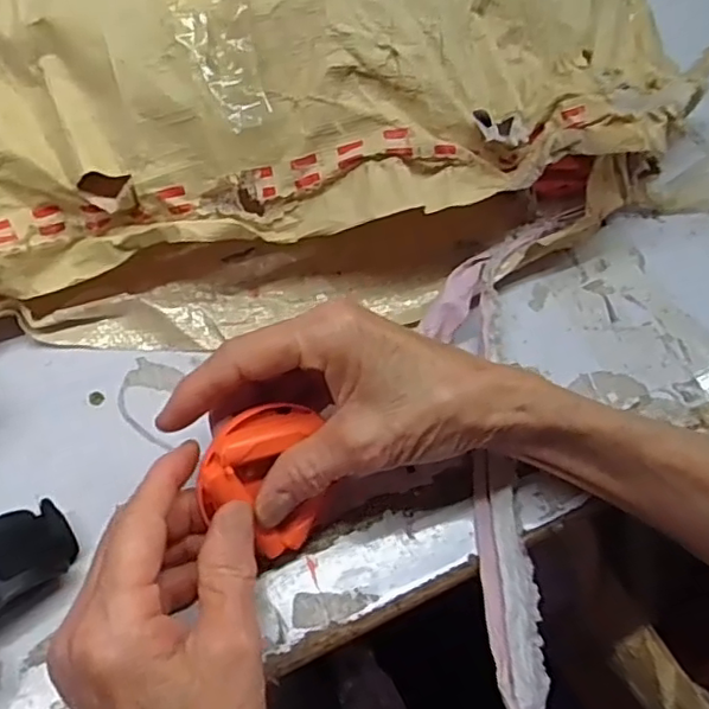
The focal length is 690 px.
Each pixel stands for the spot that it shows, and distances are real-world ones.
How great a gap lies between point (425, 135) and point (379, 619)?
22.3 centimetres

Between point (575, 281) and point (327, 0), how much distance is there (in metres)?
0.205

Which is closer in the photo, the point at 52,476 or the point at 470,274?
the point at 52,476

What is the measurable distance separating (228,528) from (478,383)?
0.113 meters

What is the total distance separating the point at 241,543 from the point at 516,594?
0.121 m

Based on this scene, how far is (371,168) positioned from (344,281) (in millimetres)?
76

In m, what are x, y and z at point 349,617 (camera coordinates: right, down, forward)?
(-0.002, 0.111, 0.307)

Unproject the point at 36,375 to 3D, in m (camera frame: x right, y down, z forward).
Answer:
(-0.161, 0.010, 0.362)

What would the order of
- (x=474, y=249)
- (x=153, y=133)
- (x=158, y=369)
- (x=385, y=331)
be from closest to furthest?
1. (x=385, y=331)
2. (x=153, y=133)
3. (x=158, y=369)
4. (x=474, y=249)

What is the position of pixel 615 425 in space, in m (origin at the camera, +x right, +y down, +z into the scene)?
(0.111, 0.030, 0.293)

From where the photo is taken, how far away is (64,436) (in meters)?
0.346

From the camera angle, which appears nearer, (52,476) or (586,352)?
(52,476)

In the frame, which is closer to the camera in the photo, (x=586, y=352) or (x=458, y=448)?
(x=458, y=448)

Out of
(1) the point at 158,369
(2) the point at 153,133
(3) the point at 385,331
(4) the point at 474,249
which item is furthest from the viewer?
(4) the point at 474,249

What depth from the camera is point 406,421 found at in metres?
0.272

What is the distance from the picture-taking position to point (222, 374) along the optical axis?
27.6 centimetres

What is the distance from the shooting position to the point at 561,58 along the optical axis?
1.275 ft

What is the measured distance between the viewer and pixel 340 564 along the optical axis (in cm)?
31.8

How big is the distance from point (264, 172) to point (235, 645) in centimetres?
21.3

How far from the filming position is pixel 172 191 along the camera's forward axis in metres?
0.340

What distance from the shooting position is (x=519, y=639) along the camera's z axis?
0.982 ft

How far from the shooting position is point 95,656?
23.4 centimetres

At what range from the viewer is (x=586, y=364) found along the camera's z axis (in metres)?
0.370
